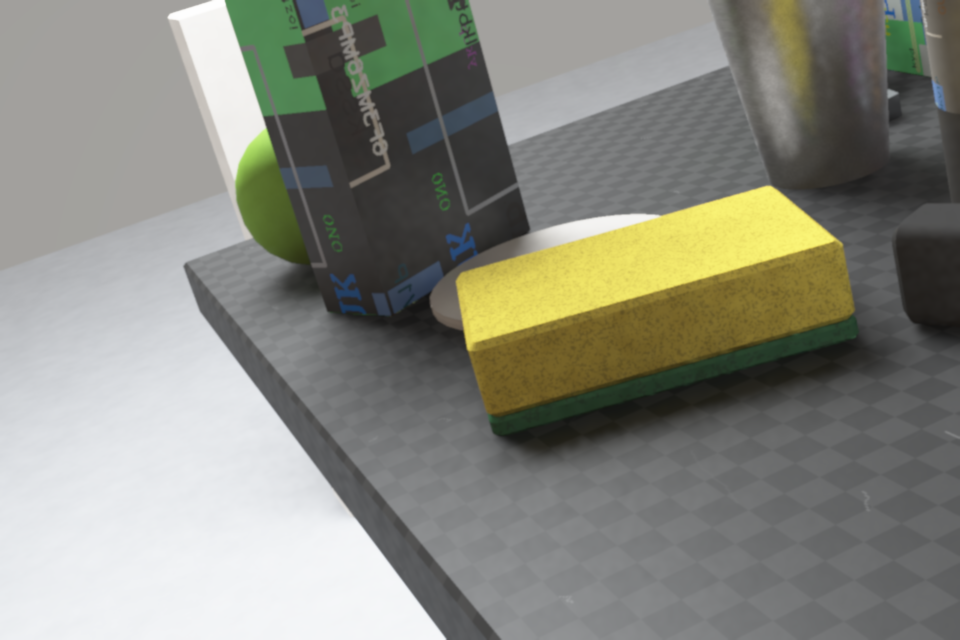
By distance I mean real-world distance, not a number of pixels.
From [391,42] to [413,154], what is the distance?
4.4 centimetres

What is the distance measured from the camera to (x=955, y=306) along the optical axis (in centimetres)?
36.2

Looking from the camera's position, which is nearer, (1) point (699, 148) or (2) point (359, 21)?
(2) point (359, 21)

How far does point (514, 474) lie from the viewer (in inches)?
14.14

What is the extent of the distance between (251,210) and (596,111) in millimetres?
3905

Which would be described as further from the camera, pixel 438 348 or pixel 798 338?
pixel 438 348

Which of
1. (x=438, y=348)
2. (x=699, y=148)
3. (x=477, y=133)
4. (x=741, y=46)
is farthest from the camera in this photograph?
(x=699, y=148)

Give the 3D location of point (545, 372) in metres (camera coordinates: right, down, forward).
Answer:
(0.019, 0.015, 0.377)

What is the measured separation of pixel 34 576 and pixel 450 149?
191.7cm

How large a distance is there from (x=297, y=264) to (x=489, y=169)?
12.1 cm

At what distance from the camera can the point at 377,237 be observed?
19.84 inches

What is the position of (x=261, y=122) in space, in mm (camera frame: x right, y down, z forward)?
(-316, -286, 1908)

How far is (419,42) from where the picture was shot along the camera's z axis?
516 millimetres

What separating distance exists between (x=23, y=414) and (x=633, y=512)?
115.92 inches

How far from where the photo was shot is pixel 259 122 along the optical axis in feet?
6.26

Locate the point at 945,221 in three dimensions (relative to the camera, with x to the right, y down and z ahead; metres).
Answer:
(0.127, -0.027, 0.359)

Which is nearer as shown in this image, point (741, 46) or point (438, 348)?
point (438, 348)

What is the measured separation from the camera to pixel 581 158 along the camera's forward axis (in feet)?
2.17

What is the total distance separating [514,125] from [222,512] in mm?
2555

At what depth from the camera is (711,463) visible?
33.5 cm

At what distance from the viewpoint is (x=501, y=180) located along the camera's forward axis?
553mm

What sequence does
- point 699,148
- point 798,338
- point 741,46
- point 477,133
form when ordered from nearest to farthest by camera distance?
point 798,338
point 741,46
point 477,133
point 699,148

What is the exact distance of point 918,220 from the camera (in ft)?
1.20
